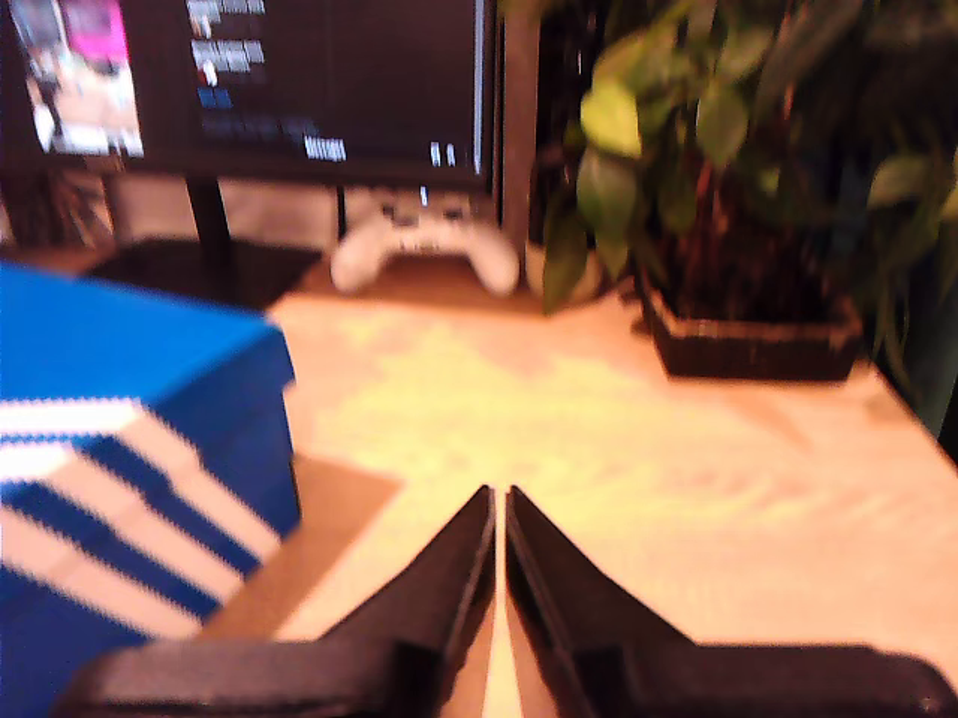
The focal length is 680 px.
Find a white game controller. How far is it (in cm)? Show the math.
Location: (383, 238)
Endpoints: (334, 252), (517, 256)
Apparent span = √((517 − 334)² + (256 − 252)²) = 183 px
Actual span ≈ 15.4 cm
Distance = focal length × actual span / apparent span = 680 × 15.4 / 183 = 57.2 cm
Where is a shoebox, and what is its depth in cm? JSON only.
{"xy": [147, 489], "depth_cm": 23.4}
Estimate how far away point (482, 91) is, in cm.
41.6
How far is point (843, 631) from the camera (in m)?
0.28
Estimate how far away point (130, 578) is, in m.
0.24
